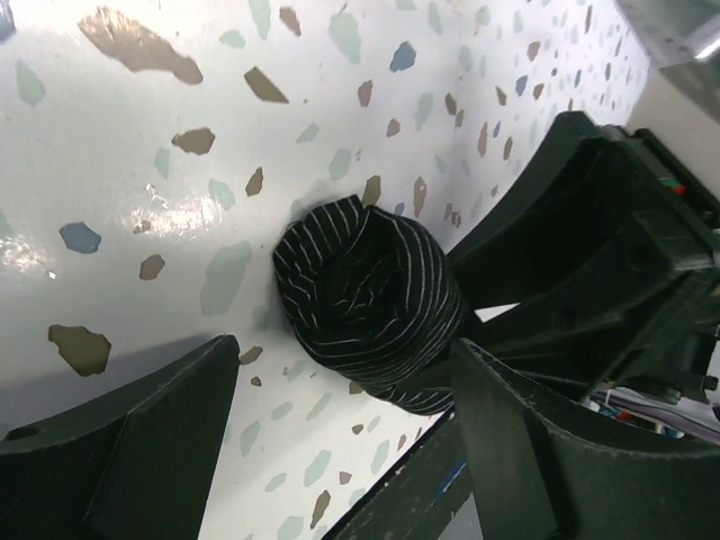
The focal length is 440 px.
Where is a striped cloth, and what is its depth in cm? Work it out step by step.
Location: (374, 304)
Edges: (273, 256), (455, 335)
Size in the image = √((455 − 273)² + (335 − 256)²) = 198 px
Physical size ≈ 7.6 cm
Depth = focal length × physical size / size in the image = 440 × 7.6 / 198 = 16.9 cm
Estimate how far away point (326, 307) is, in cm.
15.5
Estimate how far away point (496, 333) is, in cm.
16.8
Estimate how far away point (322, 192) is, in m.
0.17
